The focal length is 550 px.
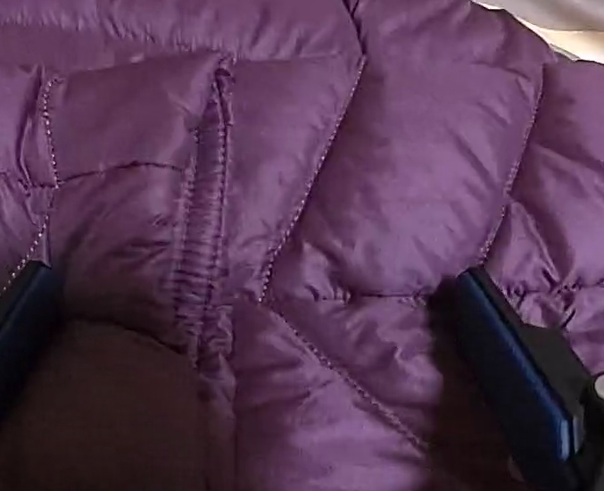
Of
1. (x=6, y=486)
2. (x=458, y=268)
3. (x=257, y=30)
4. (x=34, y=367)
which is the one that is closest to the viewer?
(x=6, y=486)

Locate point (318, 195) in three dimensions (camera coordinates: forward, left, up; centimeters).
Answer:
(12.4, -0.4, 1.1)

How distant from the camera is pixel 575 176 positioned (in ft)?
0.437

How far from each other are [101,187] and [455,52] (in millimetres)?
113

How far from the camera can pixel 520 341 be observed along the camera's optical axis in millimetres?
92

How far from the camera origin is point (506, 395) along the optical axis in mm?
92

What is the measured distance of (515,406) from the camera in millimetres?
88

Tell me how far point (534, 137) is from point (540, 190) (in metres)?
0.017

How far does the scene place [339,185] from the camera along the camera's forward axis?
126 mm

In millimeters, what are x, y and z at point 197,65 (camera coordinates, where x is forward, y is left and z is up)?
(114, 23, 39)

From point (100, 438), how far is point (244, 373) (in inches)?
1.21

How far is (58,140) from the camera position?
0.364 ft

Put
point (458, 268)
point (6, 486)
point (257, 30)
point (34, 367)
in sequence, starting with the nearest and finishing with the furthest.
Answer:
1. point (6, 486)
2. point (34, 367)
3. point (458, 268)
4. point (257, 30)

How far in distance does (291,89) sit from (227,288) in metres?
0.055

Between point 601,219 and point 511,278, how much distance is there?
3.1 centimetres

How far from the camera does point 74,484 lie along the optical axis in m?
0.074

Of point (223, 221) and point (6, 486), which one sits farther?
point (223, 221)

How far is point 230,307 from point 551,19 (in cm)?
21.3

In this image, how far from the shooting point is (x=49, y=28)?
14.1 cm

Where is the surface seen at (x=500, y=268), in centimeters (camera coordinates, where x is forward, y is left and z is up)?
(12.5, -4.7, -0.7)

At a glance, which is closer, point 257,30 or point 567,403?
point 567,403

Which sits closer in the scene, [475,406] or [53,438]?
[53,438]

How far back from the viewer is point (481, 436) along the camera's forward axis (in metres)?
0.102
